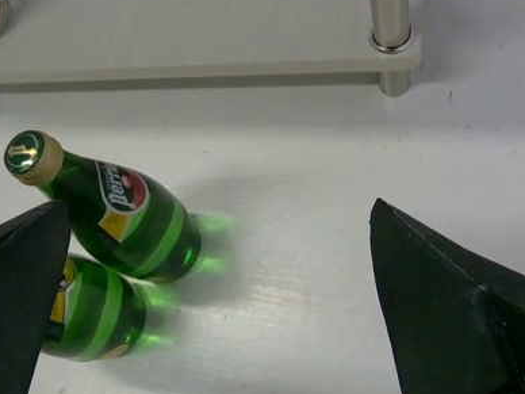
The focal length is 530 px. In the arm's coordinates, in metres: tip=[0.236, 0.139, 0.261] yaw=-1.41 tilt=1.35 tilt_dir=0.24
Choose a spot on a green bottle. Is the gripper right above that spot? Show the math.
Green bottle: pixel (130, 221)
Where the gripper would land: (346, 331)
Offset right in the picture ≈ -0.115 m
Offset up in the picture ≈ 0.056 m
Picture right, in the arm's axes = (cos(yaw), sin(yaw)) = (cos(-1.41), sin(-1.41)) = (0.160, -0.987)
Picture up, in the arm's axes = (-sin(yaw), cos(yaw)) = (0.987, 0.160)
Move = offset right × picture right + offset up × picture up = -0.115 × (0.160, -0.987) + 0.056 × (0.987, 0.160) = (0.037, 0.122) m
Goal = tip + move = (0.236, 0.139) + (0.037, 0.122) = (0.273, 0.261) m
Distance to move = √(0.037² + 0.122²) = 0.127 m
Lined up (within 0.02 m)? 0.127 ≥ 0.02, so no
